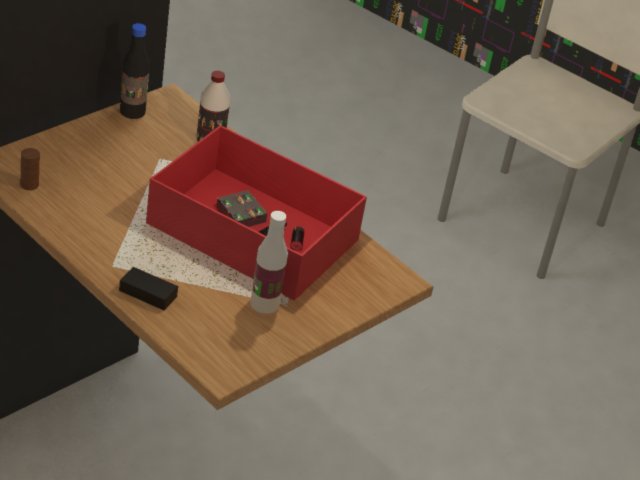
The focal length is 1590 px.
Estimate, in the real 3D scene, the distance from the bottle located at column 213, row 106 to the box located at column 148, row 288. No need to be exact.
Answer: 2 ft
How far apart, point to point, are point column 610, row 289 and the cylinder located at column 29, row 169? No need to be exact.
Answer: 7 ft
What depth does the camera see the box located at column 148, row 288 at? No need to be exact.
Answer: 10 ft
